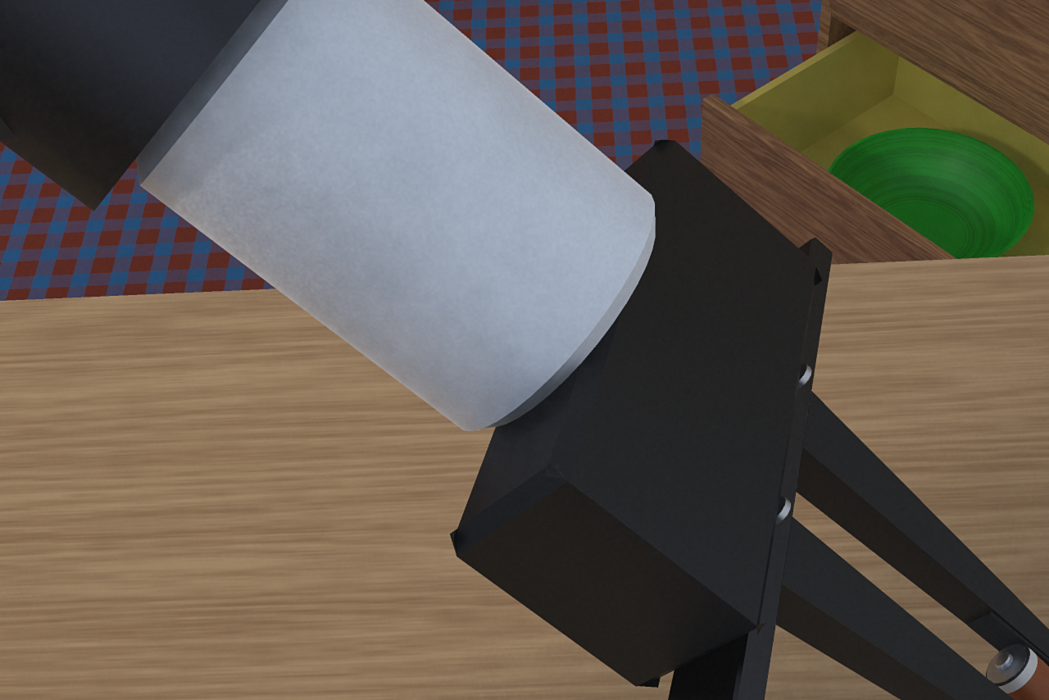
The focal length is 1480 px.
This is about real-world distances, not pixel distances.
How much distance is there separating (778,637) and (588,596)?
0.744ft

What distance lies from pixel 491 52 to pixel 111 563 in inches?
57.06

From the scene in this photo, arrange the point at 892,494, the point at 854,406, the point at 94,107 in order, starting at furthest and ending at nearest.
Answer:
the point at 854,406 > the point at 892,494 > the point at 94,107

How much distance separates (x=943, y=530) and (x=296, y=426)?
0.882ft

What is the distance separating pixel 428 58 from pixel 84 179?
0.176 ft

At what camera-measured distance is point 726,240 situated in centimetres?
27.1

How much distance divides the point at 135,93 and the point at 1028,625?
7.82 inches

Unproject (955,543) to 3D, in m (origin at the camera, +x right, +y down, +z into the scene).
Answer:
(0.084, 0.038, 0.289)

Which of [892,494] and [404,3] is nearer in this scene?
[404,3]

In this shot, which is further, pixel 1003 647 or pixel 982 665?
pixel 982 665

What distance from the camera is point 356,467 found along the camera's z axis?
491mm

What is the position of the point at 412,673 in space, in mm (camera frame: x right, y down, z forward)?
(-33, 96, 439)

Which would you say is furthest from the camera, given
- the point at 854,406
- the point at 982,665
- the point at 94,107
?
the point at 854,406

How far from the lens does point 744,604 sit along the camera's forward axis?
0.732 feet

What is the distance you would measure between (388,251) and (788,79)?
3.914 ft

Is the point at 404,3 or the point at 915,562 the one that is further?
the point at 915,562

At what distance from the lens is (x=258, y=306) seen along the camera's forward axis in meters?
0.544

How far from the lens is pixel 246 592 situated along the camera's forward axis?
0.461 meters

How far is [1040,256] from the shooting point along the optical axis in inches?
21.12

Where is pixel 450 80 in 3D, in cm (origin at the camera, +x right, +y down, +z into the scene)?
(-1.1, -4.0, 22.2)

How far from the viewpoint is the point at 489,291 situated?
0.223m

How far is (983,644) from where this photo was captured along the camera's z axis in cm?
43.4

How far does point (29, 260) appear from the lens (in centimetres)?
164.8
